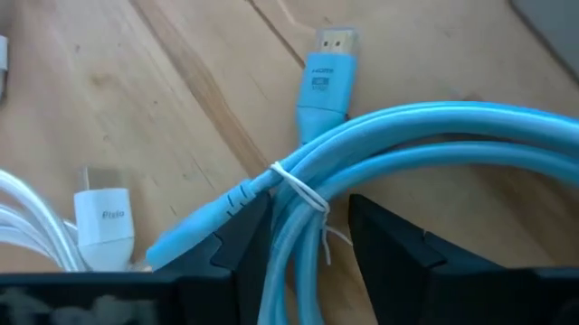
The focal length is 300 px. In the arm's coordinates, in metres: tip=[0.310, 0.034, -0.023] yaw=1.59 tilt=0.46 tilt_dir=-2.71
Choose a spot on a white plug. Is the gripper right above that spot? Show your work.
White plug: pixel (101, 199)
Spot straight below the gripper: (316, 211)
Gap right in the picture ≈ -0.072 m
Gap up in the picture ≈ 0.004 m
Picture right, in the arm's axes = (cos(yaw), sin(yaw)) = (cos(1.59), sin(1.59)) = (-0.019, 1.000)
Picture up, in the arm's axes = (-sin(yaw), cos(yaw)) = (-1.000, -0.019)
Move = gap right × picture right + gap up × picture up = -0.072 × (-0.019, 1.000) + 0.004 × (-1.000, -0.019) = (-0.003, -0.072) m
New position = tip + move = (0.310, 0.034) + (-0.003, -0.072) = (0.307, -0.038) m
Distance to move = √((-0.003)² + (-0.072)²) = 0.072 m
Lined up (within 0.02 m)? 0.072 ≥ 0.02, so no
